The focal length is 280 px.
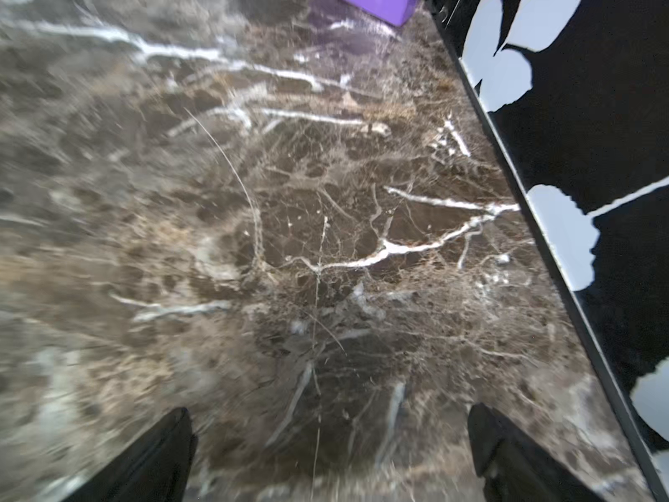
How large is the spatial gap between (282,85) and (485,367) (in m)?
0.249

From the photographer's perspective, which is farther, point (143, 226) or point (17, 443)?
point (143, 226)

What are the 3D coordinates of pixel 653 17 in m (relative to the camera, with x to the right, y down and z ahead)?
(0.230, -0.157, 0.211)

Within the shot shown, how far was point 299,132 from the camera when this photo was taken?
0.222 metres

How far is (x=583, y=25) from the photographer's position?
249mm

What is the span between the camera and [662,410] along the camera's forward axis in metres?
0.215

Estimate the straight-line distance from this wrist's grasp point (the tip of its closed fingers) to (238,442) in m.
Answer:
0.071

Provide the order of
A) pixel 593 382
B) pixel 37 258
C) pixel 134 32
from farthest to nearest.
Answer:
1. pixel 134 32
2. pixel 593 382
3. pixel 37 258

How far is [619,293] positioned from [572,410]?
0.387 feet

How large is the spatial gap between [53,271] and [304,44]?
0.833ft

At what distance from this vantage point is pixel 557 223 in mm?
276

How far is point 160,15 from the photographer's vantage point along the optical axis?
0.239m

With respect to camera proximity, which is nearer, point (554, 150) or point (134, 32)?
point (134, 32)

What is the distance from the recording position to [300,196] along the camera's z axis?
199 millimetres

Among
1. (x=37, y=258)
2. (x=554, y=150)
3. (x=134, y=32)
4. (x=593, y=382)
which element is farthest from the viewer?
(x=554, y=150)

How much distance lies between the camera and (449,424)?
16.1 centimetres

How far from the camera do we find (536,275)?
0.220 metres

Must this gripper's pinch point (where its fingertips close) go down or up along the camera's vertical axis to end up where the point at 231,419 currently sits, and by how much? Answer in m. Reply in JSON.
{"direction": "down", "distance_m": 0.026}

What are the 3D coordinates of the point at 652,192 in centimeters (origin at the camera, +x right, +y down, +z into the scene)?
(23.9, -4.1, 21.6)

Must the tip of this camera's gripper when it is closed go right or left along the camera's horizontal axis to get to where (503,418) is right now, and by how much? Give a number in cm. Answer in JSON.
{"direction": "right", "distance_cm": 5.1}

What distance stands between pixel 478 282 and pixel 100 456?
0.764 ft

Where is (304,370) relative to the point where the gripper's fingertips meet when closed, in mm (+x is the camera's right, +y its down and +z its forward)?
(-16, 9, 61)

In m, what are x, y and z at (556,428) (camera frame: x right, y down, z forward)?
(0.138, 0.103, 0.174)

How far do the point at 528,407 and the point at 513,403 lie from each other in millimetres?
11

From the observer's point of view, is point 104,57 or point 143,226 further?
point 104,57

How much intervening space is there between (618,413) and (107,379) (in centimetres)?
31.1

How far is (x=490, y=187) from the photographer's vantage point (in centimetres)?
24.8
